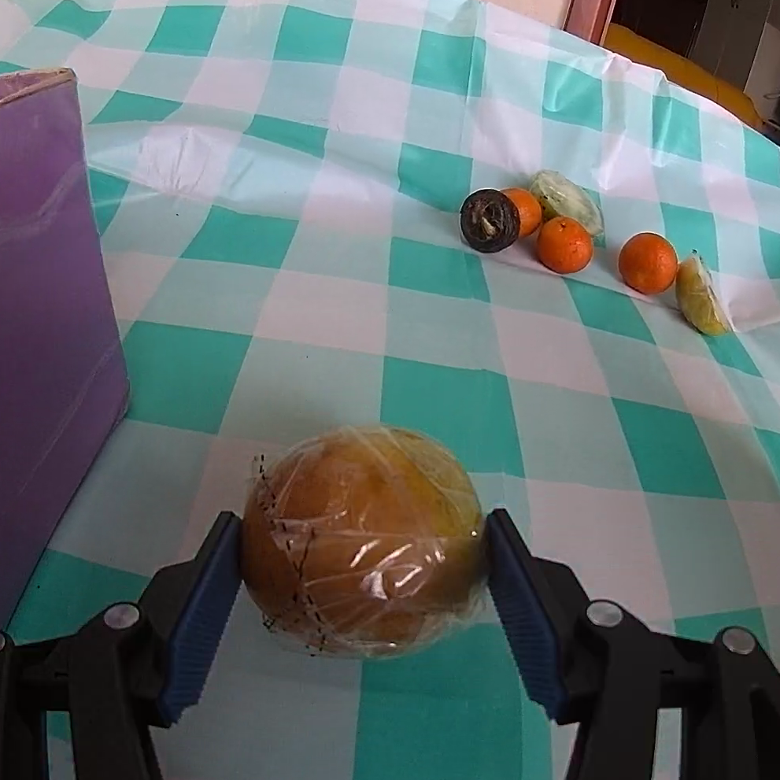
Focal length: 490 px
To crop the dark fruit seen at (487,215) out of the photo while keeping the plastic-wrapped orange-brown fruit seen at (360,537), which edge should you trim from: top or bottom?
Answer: Top.
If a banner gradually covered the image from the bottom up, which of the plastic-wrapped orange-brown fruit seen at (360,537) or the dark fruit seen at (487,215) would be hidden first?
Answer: The plastic-wrapped orange-brown fruit.
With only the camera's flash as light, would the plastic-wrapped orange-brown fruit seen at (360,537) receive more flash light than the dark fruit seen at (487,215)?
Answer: Yes.
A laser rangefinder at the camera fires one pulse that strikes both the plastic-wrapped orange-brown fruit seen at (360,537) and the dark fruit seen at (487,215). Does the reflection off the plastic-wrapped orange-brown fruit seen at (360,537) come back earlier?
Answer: Yes.
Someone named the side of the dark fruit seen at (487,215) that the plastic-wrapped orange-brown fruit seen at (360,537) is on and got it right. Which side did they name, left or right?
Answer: Left.
